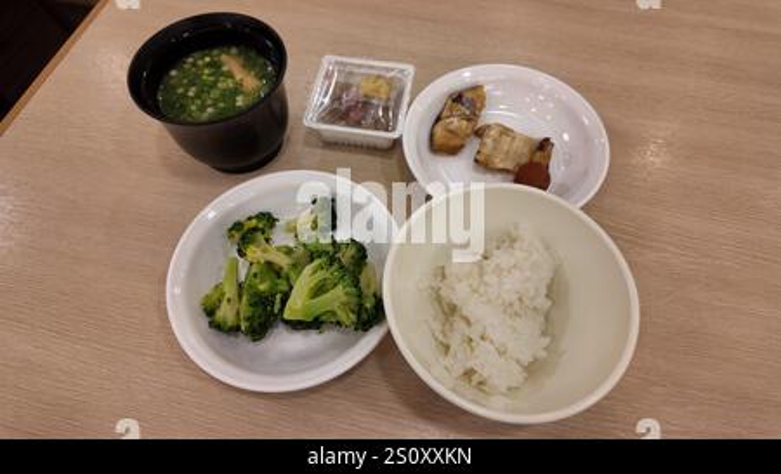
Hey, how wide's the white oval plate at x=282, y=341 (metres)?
Maybe 0.127 metres.
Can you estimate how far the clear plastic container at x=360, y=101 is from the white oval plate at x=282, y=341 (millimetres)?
Around 176 millimetres, point to point.
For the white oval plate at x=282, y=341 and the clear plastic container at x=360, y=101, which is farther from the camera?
That's the clear plastic container.
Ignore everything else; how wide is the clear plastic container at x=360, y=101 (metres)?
My estimate is 0.074 metres.
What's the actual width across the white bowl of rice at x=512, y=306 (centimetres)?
Probably around 13.8 centimetres.
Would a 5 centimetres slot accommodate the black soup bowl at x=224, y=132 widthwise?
No
